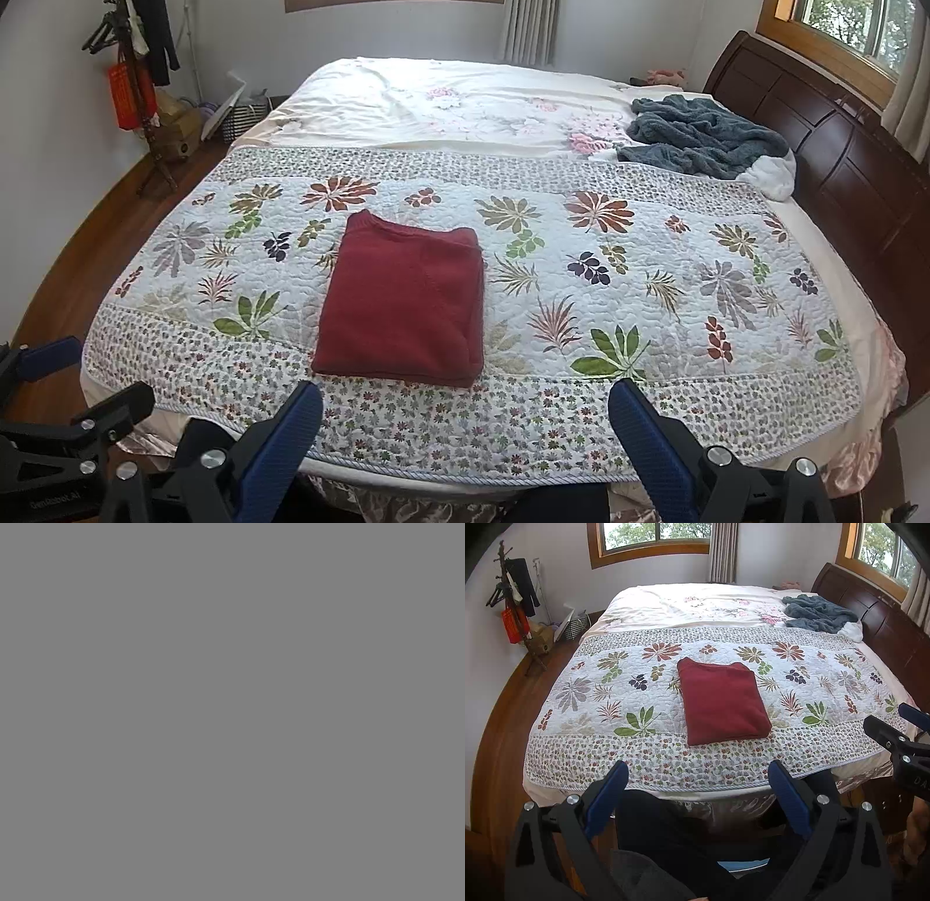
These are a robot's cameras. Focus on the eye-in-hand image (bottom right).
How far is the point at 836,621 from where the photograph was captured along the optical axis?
86.9cm

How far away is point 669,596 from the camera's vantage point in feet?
3.704

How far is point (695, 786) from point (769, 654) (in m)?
0.626

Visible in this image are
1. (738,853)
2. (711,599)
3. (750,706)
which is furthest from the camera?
(711,599)

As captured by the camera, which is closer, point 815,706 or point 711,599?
point 815,706

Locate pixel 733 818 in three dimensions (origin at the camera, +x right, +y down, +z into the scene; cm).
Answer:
(13.5, 40.6, 58.9)

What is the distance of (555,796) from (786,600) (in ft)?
5.811

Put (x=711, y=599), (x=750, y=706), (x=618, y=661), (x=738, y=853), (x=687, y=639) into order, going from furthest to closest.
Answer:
(x=711, y=599) → (x=687, y=639) → (x=618, y=661) → (x=750, y=706) → (x=738, y=853)

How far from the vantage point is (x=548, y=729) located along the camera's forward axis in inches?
16.98

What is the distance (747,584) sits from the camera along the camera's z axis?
1.691m

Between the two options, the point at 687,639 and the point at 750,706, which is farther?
the point at 687,639

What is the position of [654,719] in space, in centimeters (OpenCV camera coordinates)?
(-11.8, 2.1, 48.0)

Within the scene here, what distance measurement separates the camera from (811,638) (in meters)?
0.805

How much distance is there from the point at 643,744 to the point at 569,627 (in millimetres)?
2160

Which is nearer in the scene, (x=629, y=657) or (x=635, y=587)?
(x=629, y=657)

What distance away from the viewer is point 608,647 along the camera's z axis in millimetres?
727

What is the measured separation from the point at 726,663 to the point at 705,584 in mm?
1146

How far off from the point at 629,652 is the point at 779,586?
211.7 centimetres

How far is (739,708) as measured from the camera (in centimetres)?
48.5

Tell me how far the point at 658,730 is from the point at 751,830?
63.9cm

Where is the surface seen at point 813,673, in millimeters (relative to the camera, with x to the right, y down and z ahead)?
(489, -165, 632)

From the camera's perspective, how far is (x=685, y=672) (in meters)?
0.566

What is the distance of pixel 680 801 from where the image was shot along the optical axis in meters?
0.370
